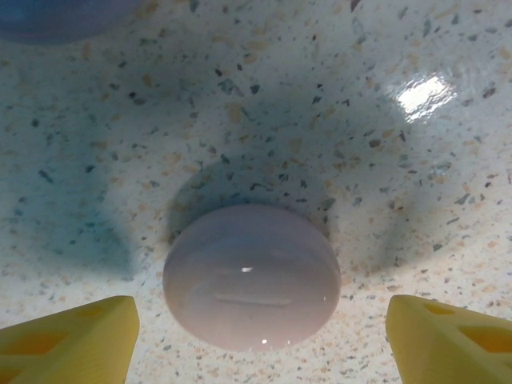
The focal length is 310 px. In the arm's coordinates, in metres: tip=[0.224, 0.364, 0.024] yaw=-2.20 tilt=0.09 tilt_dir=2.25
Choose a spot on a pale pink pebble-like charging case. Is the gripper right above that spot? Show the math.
Pale pink pebble-like charging case: pixel (252, 288)
Going straight down, the gripper lands at: (261, 311)
Offset right in the image ~ -0.002 m
Offset up in the image ~ 0.015 m
Image right, in the arm's axes = (cos(yaw), sin(yaw)) = (cos(-2.20), sin(-2.20)) = (-0.589, -0.808)
Image up, in the arm's axes = (-sin(yaw), cos(yaw)) = (0.808, -0.589)
Move = offset right * image right + offset up * image up = -0.002 * (-0.589, -0.808) + 0.015 * (0.808, -0.589) = (0.013, -0.007) m
Goal = tip + move = (0.224, 0.364) + (0.013, -0.007) = (0.237, 0.357) m
Length of the move = sqrt(0.013**2 + (-0.007)**2) = 0.015 m
Lined up (within 0.02 m)? 0.015 < 0.02, so yes
